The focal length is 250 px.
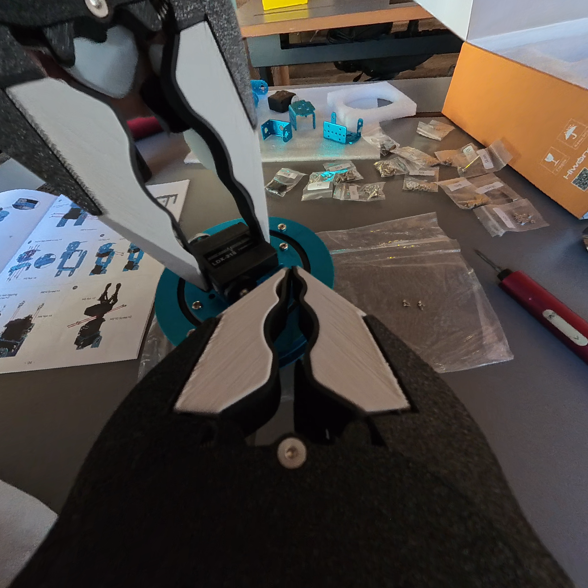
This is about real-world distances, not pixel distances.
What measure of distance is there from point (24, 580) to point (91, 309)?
282 millimetres

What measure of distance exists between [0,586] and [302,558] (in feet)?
0.75

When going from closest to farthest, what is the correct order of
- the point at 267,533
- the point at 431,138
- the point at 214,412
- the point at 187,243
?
1. the point at 267,533
2. the point at 214,412
3. the point at 187,243
4. the point at 431,138

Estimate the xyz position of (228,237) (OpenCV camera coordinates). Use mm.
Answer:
(-41, -35, 153)

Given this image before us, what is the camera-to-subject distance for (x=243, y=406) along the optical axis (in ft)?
0.22

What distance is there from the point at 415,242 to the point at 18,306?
43.6 cm

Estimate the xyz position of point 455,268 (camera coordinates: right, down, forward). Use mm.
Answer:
(156, -25, 241)

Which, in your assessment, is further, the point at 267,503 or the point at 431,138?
the point at 431,138

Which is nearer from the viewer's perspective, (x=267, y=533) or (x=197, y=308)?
(x=267, y=533)

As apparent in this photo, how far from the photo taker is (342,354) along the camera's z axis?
0.08m

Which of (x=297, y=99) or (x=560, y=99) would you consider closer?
(x=560, y=99)

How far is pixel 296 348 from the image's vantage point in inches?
5.66

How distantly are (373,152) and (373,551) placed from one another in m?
0.42

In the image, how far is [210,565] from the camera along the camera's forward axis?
0.04 metres

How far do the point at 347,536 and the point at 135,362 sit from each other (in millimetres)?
239

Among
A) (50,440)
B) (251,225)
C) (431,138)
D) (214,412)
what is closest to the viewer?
(214,412)

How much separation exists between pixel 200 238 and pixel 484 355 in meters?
0.23

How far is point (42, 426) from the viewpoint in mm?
200

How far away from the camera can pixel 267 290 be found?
111 mm

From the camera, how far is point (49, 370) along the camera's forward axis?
22.7 centimetres

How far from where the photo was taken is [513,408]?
6.76 inches

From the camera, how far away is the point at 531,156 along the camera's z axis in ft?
0.94

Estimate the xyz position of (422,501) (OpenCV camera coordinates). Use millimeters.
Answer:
(23, 37, 45)
